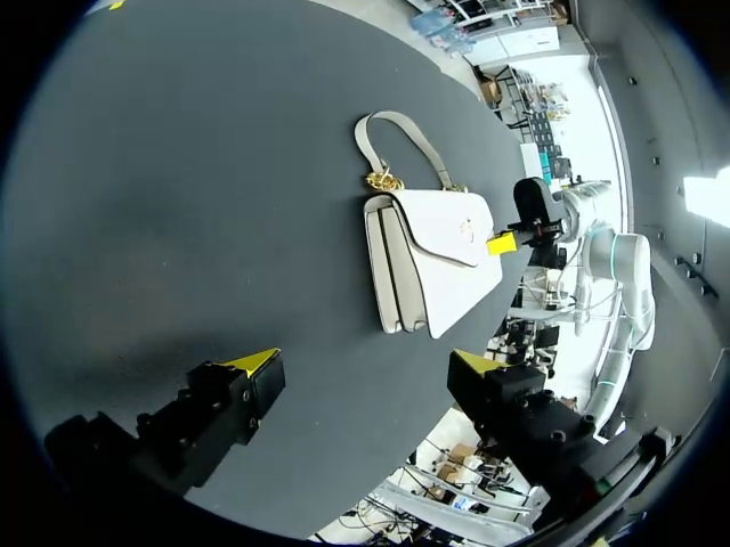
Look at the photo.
- which farther point 544,130 or the bag located at 428,256: point 544,130
- nearer item, point 382,476 vs point 267,274: point 267,274
- point 340,117 depth value (m): 0.205
- point 447,182/point 274,90 closer to camera: point 274,90
- sensor-to-point 303,99 distance (m): 0.175
- dist point 267,274 to the bag located at 428,256 (m): 0.138
- line length point 382,476 to point 544,130 (m): 5.901
